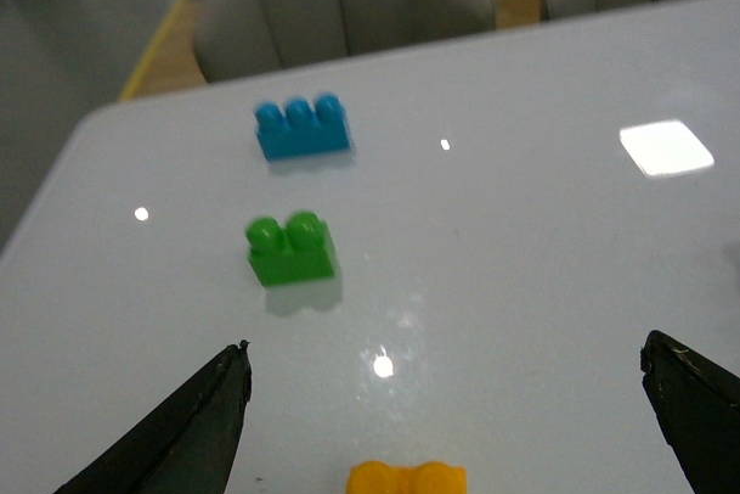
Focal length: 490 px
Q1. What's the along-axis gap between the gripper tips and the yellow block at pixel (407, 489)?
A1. approx. 0.072 m

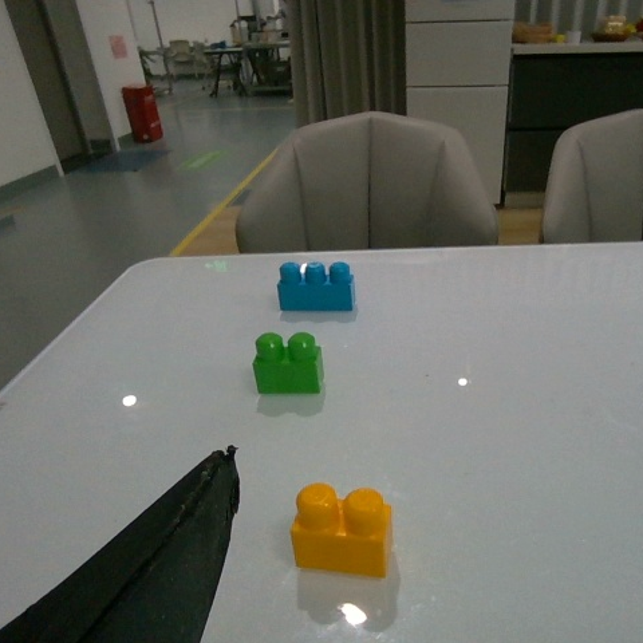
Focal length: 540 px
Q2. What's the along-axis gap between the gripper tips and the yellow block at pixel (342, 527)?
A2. approx. 0.162 m

